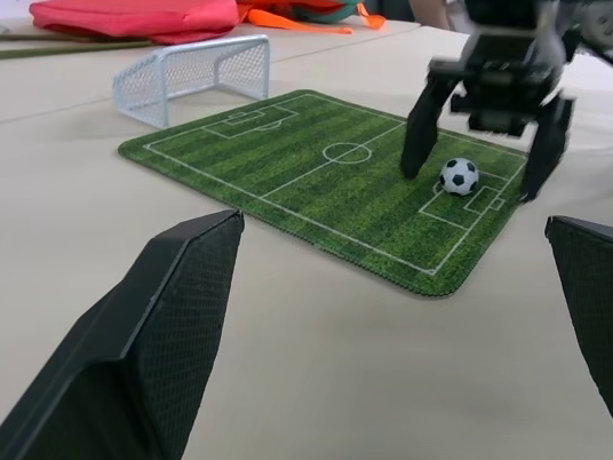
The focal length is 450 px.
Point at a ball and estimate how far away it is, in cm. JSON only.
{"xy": [459, 175], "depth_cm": 26.4}
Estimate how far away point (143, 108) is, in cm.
35.0
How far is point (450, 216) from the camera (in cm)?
24.3
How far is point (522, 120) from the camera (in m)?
0.275
